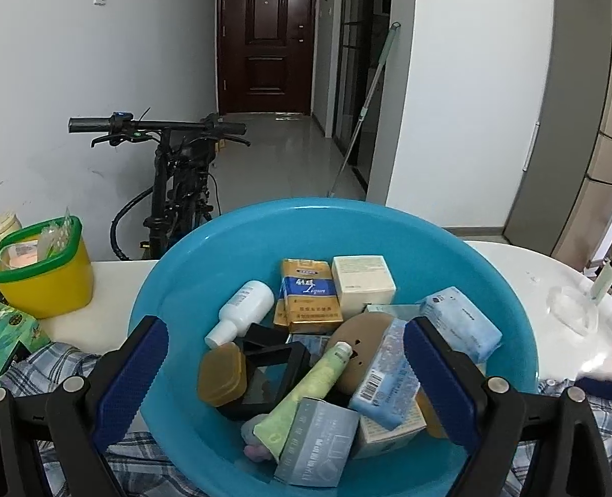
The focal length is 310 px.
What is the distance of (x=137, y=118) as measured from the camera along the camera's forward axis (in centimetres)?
125.3

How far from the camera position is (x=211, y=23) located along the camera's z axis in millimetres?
2748

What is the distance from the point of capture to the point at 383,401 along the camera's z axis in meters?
0.197

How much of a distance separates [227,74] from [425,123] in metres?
3.060

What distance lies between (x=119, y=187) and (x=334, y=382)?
4.125ft

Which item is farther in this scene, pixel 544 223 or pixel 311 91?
pixel 311 91

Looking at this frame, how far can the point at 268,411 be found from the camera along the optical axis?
0.211 m

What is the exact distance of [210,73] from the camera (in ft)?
9.890

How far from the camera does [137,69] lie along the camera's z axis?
1.142m

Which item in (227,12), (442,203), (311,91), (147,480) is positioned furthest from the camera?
(311,91)

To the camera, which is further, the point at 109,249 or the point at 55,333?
the point at 109,249

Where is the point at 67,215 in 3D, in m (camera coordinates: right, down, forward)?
(-0.304, -0.039, 0.312)

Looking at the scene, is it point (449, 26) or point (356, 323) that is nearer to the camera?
point (356, 323)

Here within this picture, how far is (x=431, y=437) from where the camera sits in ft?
0.715

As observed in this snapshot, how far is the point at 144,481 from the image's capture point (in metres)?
0.174

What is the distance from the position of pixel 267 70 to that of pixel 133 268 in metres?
3.864

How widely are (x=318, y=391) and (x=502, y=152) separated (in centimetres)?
184.7

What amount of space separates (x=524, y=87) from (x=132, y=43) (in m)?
2.041

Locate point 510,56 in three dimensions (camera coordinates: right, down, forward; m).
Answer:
(1.104, -0.981, 1.143)

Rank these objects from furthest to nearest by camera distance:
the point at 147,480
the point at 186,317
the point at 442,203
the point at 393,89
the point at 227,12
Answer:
the point at 227,12
the point at 442,203
the point at 393,89
the point at 186,317
the point at 147,480

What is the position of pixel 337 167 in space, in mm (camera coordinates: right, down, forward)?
(281, -692, 2624)

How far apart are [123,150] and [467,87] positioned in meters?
1.667

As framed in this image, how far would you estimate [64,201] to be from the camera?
72.7cm
